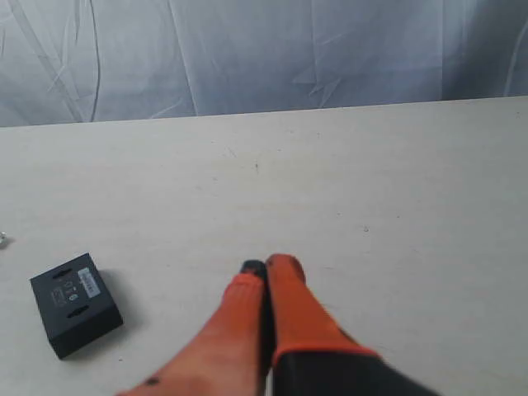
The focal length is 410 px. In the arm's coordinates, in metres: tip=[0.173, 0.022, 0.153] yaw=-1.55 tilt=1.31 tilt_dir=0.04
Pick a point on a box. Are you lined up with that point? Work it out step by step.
Box: at (75, 304)
Going straight down, the gripper lands: below the picture
Offset right in the picture: about -0.164 m
Offset up in the picture: about 0.135 m
Picture right, in the arm's axes = (cos(yaw), sin(yaw)) = (cos(-1.55), sin(-1.55)) = (0.021, -1.000)
Picture up, in the arm's axes = (-sin(yaw), cos(yaw)) = (1.000, 0.021)
Move = offset right * picture right + offset up * picture up = -0.164 * (0.021, -1.000) + 0.135 * (1.000, 0.021) = (0.132, 0.167) m
Target = tip + move = (0.173, 0.022) + (0.132, 0.167) = (0.305, 0.189) m
Length of the move = sqrt(0.132^2 + 0.167^2) = 0.213 m
Lined up (within 0.02 m)? 0.213 >= 0.02, so no
